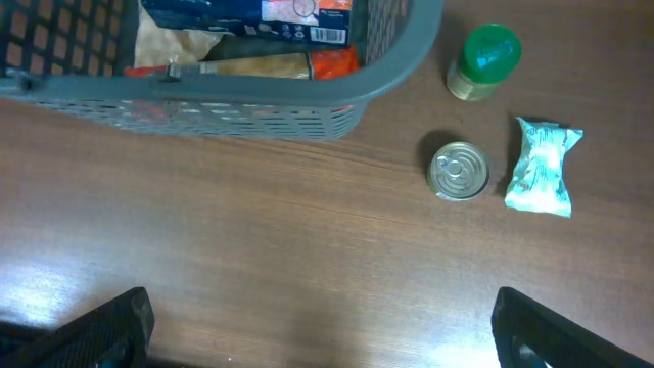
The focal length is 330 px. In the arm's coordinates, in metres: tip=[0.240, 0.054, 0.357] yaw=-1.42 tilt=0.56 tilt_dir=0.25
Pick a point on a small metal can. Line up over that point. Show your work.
Small metal can: at (459, 171)
Where the gripper would land: (342, 243)
Offset right in the image ~ 0.151 m
Offset up in the image ~ 0.095 m
Image right, in the arm's axes = (cos(yaw), sin(yaw)) = (cos(-1.42), sin(-1.42)) = (0.150, -0.989)
Image up, in the arm's axes = (-sin(yaw), cos(yaw)) = (0.989, 0.150)
Move = offset right * image right + offset up * image up = 0.151 * (0.150, -0.989) + 0.095 * (0.989, 0.150) = (0.117, -0.135) m
New position = tip + move = (0.240, 0.054) + (0.117, -0.135) = (0.357, -0.081) m
Length of the move = sqrt(0.117**2 + (-0.135)**2) = 0.179 m
Lined up to begin with (within 0.02 m)? 0.179 >= 0.02, so no
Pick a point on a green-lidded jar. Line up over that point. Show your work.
Green-lidded jar: at (481, 59)
Where the gripper would land: (342, 243)
Offset right in the image ~ 0.166 m
Offset up in the image ~ 0.220 m
Image right, in the arm's axes = (cos(yaw), sin(yaw)) = (cos(-1.42), sin(-1.42)) = (0.150, -0.989)
Image up, in the arm's axes = (-sin(yaw), cos(yaw)) = (0.989, 0.150)
Move = offset right * image right + offset up * image up = 0.166 * (0.150, -0.989) + 0.220 * (0.989, 0.150) = (0.242, -0.131) m
New position = tip + move = (0.240, 0.054) + (0.242, -0.131) = (0.482, -0.077) m
Length of the move = sqrt(0.242**2 + (-0.131)**2) = 0.275 m
Lined up to begin with (within 0.02 m)? 0.275 >= 0.02, so no
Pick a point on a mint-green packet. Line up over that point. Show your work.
Mint-green packet: at (541, 167)
Where the gripper would land: (342, 243)
Offset right in the image ~ 0.254 m
Offset up in the image ~ 0.100 m
Image right, in the arm's axes = (cos(yaw), sin(yaw)) = (cos(-1.42), sin(-1.42)) = (0.150, -0.989)
Image up, in the arm's axes = (-sin(yaw), cos(yaw)) = (0.989, 0.150)
Move = offset right * image right + offset up * image up = 0.254 * (0.150, -0.989) + 0.100 * (0.989, 0.150) = (0.137, -0.236) m
New position = tip + move = (0.240, 0.054) + (0.137, -0.236) = (0.377, -0.182) m
Length of the move = sqrt(0.137**2 + (-0.236)**2) = 0.273 m
Lined up to begin with (within 0.02 m)? 0.273 >= 0.02, so no
